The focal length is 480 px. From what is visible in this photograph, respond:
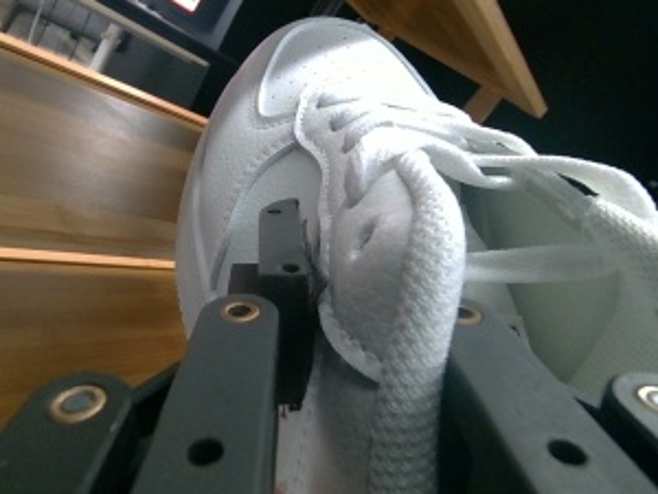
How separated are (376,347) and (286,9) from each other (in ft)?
5.043

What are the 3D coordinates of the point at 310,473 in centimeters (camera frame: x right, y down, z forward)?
(-0.3, 4.1, 8.5)

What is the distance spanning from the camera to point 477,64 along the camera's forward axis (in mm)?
369

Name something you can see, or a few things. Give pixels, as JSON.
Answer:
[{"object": "laces", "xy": [387, 150]}]

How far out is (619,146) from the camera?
1100 mm

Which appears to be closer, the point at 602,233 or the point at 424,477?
the point at 424,477

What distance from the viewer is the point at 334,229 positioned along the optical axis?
98 millimetres

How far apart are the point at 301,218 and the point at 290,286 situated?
0.095 feet

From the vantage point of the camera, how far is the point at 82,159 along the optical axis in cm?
24.1

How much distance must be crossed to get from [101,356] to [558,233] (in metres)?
0.378

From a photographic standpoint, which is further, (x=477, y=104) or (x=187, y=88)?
(x=187, y=88)

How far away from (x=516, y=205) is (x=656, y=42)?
1.183 metres

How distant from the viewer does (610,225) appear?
0.096 m

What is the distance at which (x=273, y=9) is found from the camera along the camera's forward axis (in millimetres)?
1426

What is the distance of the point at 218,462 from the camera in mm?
49

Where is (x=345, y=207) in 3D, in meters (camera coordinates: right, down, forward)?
(0.003, -0.008, 0.100)

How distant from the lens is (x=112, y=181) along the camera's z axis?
0.802 ft

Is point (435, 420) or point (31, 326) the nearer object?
point (435, 420)
